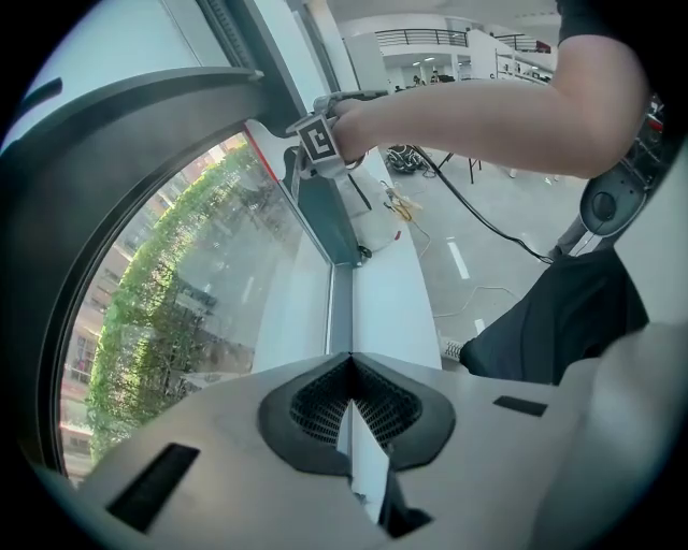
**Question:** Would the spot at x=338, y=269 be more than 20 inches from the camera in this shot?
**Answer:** Yes.

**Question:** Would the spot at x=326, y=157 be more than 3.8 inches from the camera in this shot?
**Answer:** Yes.

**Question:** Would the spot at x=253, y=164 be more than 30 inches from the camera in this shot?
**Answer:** No.

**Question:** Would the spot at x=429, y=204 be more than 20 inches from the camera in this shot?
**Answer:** Yes.

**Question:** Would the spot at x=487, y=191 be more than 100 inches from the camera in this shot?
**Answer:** No.

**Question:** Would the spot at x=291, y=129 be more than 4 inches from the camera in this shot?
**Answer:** Yes.

